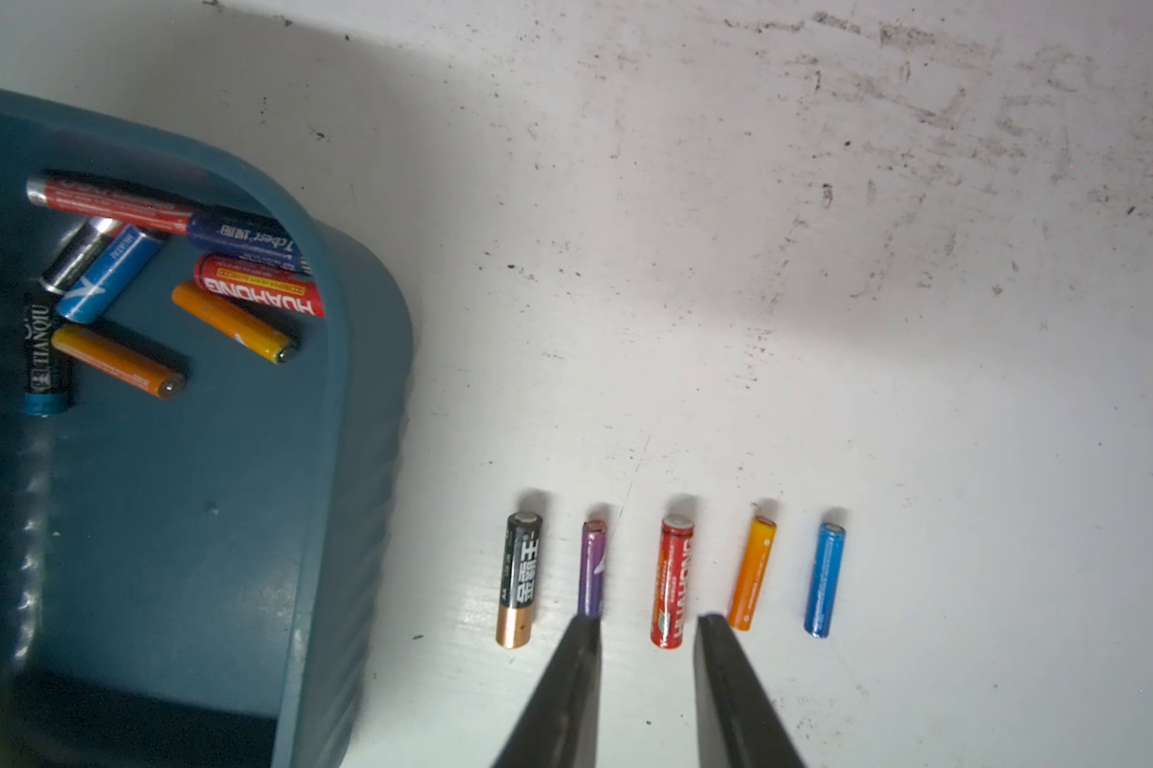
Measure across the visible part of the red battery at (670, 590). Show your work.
Actual span ≈ 5.1 cm
Edges: (664, 649), (679, 515)
Apparent span = sqrt((679 - 664)^2 + (649 - 515)^2) = 135 px
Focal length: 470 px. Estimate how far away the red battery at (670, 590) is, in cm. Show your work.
Distance = focal length * actual span / apparent span = 470 * 5.1 / 135 = 17.8 cm
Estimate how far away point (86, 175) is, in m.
0.17
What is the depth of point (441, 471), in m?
0.19
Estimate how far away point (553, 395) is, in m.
0.19
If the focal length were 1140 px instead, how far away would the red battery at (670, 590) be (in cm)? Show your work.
Distance = focal length * actual span / apparent span = 1140 * 5.1 / 135 = 43.1 cm
